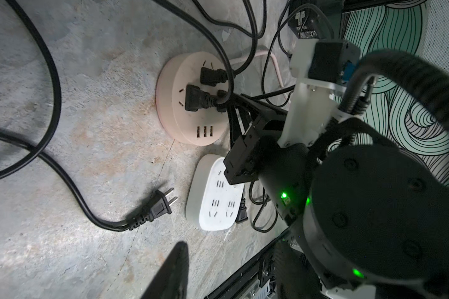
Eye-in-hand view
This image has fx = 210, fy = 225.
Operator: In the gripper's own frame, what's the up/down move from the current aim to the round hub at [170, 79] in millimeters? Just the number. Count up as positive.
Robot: +28
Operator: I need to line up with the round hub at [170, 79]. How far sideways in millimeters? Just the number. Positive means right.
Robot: -66
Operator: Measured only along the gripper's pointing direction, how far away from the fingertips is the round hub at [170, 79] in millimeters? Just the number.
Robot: 166
